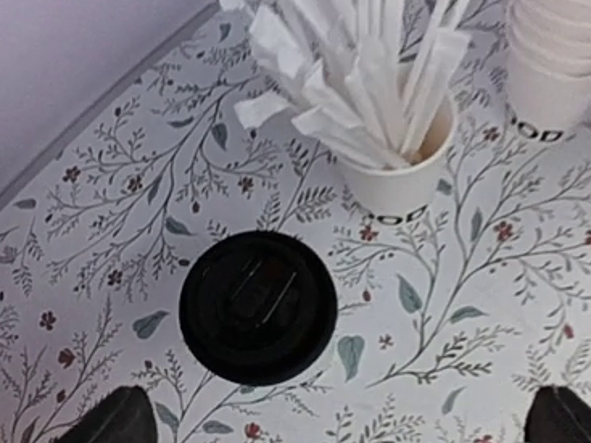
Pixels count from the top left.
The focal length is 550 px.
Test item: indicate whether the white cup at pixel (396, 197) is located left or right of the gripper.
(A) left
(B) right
B
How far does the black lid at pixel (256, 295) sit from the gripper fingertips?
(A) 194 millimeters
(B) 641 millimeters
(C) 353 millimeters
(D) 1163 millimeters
A
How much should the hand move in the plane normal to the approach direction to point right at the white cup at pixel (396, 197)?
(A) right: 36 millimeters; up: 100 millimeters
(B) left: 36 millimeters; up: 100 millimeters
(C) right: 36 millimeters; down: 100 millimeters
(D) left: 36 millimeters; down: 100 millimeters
C
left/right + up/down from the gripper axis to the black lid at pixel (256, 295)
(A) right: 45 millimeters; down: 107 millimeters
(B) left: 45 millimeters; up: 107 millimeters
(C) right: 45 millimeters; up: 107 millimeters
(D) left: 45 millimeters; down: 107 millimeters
D
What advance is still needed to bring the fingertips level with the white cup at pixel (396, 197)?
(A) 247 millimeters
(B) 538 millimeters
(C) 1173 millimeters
A
